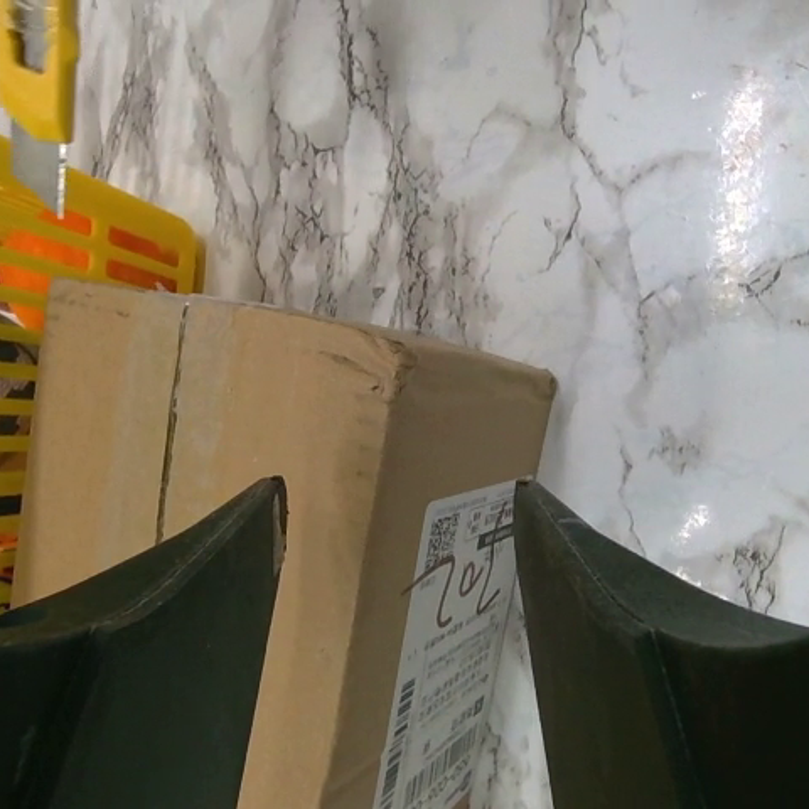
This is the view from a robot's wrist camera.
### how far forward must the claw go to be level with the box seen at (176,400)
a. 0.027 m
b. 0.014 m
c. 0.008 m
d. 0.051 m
d

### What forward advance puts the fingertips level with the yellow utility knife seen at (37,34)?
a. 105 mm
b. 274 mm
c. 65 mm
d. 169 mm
a

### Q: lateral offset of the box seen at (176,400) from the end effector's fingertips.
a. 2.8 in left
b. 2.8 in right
a

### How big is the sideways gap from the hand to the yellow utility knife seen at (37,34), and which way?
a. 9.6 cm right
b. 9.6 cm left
b

